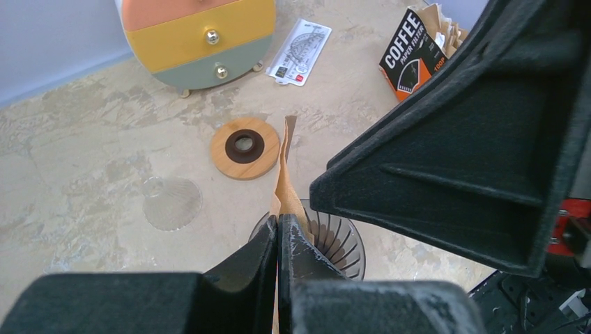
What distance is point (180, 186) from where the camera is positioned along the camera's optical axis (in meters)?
0.503

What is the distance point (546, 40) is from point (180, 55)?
493 millimetres

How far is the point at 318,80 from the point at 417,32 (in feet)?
0.650

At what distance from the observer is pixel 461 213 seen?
0.104 metres

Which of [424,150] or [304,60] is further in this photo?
[304,60]

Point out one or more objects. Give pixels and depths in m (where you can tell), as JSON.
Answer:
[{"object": "white card", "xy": [300, 53], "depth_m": 0.630}, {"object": "brown paper coffee filter", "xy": [285, 179]}, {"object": "dark ribbed dripper", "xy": [336, 239], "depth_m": 0.301}, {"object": "clear glass cone", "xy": [172, 202]}, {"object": "wooden ring", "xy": [244, 147]}]

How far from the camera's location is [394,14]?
0.689 m

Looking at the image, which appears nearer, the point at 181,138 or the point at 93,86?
the point at 181,138

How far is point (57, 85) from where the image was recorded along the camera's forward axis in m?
0.579

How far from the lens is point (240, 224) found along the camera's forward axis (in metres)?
0.481

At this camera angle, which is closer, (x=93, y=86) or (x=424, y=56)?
(x=424, y=56)

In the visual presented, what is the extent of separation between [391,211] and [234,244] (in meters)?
0.393

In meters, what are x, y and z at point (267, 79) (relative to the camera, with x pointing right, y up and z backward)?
(-0.064, 0.181, -0.600)

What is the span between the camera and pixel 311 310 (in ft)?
0.102

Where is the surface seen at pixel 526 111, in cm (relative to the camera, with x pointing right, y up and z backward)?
(6.5, 1.7, -8.5)

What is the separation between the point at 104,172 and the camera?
20.03 inches

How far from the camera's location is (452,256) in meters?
0.472

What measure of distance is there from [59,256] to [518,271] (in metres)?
0.573
